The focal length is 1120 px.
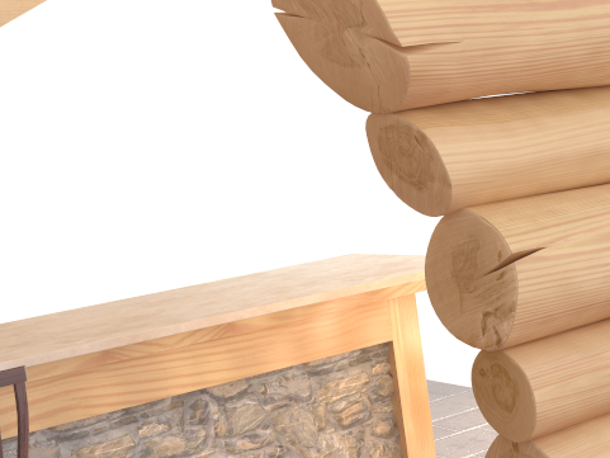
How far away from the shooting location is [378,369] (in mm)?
5202

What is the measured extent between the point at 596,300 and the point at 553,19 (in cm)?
89

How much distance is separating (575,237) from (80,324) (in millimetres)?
2338

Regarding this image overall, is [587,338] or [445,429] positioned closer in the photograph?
[587,338]

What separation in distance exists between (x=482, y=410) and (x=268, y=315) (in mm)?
1390

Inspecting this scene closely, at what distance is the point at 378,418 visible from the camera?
5.24 meters

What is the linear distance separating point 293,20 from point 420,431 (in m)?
2.49

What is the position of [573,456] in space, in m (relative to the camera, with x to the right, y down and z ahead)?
(0.85, 0.72, 3.51)

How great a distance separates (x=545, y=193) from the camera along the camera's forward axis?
367 centimetres

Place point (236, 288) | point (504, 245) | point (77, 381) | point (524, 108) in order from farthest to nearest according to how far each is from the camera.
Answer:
point (236, 288) > point (77, 381) > point (524, 108) > point (504, 245)

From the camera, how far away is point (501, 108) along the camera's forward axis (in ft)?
11.6

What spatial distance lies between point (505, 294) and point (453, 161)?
1.42ft

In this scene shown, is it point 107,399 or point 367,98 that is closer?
point 367,98

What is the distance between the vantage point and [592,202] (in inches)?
141

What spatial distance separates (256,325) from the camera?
477 cm

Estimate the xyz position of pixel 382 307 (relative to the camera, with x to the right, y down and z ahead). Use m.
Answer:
(0.36, 0.36, 5.15)

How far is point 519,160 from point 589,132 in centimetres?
32

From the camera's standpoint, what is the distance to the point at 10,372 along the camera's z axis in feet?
11.6

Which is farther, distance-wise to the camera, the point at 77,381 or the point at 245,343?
the point at 245,343

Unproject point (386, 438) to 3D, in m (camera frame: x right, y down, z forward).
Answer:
(0.38, 0.98, 5.24)

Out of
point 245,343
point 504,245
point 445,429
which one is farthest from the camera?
point 445,429

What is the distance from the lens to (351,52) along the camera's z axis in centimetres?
329

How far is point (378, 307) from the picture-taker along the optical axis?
5.14 meters
